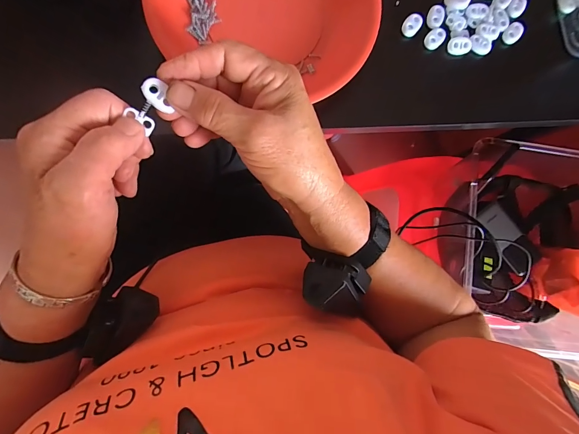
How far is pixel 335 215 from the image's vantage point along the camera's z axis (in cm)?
22.8

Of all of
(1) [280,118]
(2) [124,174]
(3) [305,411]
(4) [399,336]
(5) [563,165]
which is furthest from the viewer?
(5) [563,165]

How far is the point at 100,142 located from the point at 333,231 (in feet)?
0.505

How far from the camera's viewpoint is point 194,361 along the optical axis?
20.5 centimetres

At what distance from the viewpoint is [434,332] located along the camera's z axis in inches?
11.27

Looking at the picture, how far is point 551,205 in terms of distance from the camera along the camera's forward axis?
601mm

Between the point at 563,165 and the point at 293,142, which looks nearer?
the point at 293,142

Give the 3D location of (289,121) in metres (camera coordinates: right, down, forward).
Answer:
(0.000, -0.058, 0.197)

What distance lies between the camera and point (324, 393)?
7.01 inches

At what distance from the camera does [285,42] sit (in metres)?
0.299

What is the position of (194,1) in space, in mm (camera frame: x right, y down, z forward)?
(-84, -191, 289)

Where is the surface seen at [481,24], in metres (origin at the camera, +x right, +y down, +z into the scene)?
(0.186, -0.186, 0.316)

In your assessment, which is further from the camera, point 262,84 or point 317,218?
point 317,218

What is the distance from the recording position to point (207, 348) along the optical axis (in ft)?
0.717

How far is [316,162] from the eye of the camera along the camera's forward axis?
209 mm

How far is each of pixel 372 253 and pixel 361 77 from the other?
0.188 meters

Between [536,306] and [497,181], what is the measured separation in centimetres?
23.6

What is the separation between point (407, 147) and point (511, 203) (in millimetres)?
524

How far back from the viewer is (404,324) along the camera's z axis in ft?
0.960

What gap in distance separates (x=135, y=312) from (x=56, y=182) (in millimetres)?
115

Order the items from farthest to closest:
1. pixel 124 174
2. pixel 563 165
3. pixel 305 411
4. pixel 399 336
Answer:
pixel 563 165, pixel 399 336, pixel 124 174, pixel 305 411

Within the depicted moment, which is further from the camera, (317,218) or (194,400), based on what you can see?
(317,218)

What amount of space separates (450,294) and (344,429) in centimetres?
17.6
